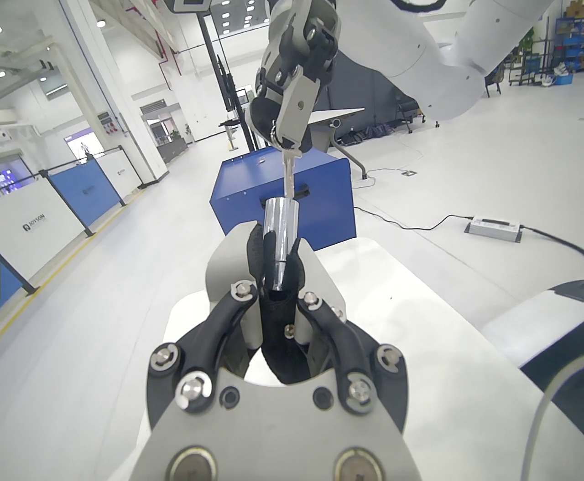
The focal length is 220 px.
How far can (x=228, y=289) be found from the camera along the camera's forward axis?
0.310 ft

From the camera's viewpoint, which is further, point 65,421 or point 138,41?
point 138,41

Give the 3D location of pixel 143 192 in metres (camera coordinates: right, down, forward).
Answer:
(-3.206, -1.218, 5.056)

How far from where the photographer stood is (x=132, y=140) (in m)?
4.832

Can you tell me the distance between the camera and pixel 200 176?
4751 mm

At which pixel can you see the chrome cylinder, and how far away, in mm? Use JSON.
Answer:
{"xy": [281, 218], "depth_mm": 128}

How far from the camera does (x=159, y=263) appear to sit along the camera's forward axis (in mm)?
2081

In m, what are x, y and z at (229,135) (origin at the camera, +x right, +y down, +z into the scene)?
(-1.506, -3.293, 6.490)

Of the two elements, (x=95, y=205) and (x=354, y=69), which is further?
(x=95, y=205)

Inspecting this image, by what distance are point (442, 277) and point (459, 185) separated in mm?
1229

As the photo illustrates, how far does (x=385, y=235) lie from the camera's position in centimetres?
160.5

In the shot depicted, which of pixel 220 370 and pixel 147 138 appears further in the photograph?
pixel 147 138

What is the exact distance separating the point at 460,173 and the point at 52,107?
7.479m

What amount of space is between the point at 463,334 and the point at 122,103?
21.019 feet

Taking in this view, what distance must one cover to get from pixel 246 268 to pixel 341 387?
0.195ft

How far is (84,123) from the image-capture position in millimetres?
4691

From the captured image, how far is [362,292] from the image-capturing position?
47.8 cm

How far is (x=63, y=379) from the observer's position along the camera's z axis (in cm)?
122.1
